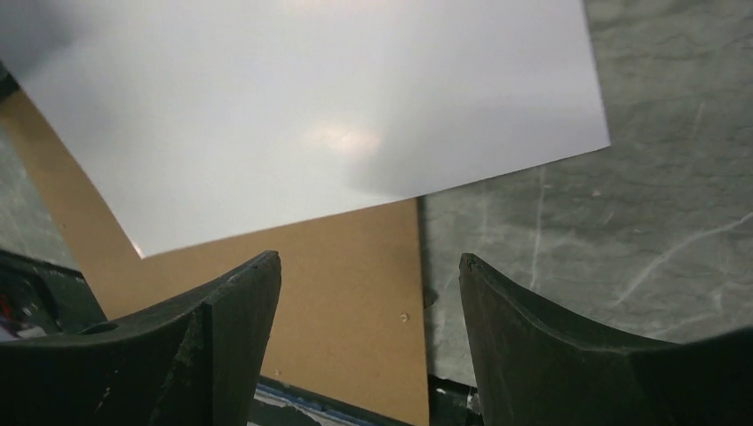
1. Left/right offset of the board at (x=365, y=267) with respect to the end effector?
Something like 0.4 cm left.
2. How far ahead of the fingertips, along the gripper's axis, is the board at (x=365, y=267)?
Approx. 2.6 cm.
